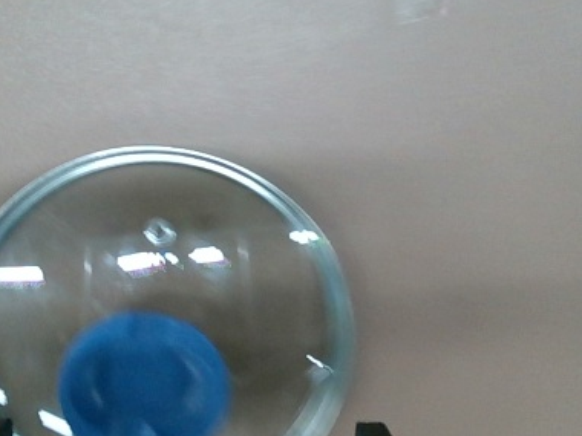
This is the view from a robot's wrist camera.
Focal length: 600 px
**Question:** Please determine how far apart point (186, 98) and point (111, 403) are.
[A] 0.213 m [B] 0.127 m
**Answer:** B

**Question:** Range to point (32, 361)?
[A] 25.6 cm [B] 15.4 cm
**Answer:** A

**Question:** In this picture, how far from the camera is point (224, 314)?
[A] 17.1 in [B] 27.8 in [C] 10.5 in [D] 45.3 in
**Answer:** C

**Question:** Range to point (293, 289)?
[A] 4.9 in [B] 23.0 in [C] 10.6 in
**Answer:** C

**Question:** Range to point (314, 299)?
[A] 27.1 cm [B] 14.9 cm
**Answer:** A

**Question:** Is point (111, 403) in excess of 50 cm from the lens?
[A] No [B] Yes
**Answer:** A

